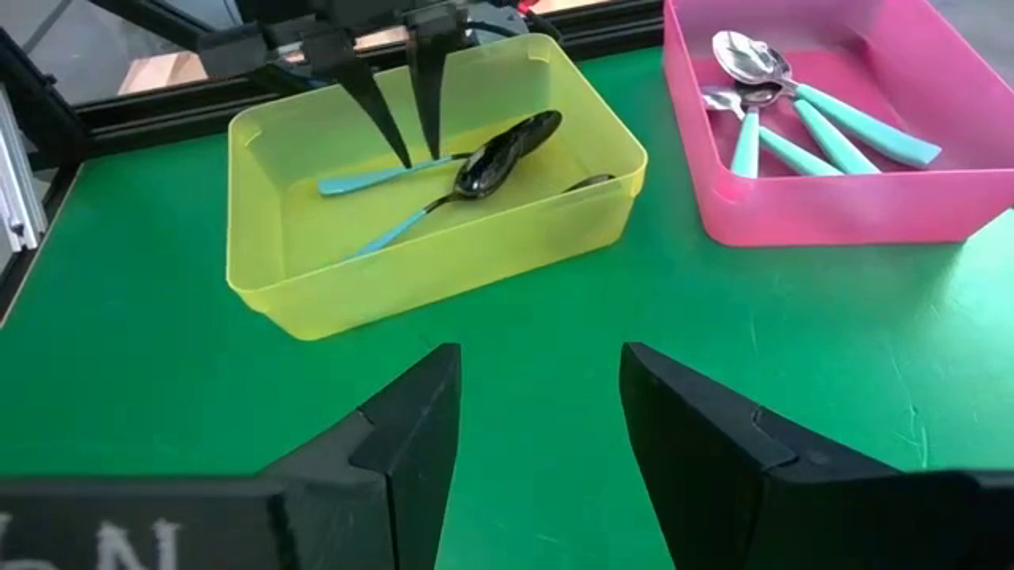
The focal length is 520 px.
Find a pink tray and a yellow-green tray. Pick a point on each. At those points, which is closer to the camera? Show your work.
Pink tray: pixel (838, 206), depth ≈ 30.1 cm
Yellow-green tray: pixel (271, 252), depth ≈ 35.4 cm
Comparison: 30.1 < 35.4
Answer: pink tray
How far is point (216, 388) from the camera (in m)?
0.315
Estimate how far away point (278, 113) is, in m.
0.378
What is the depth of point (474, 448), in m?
0.277
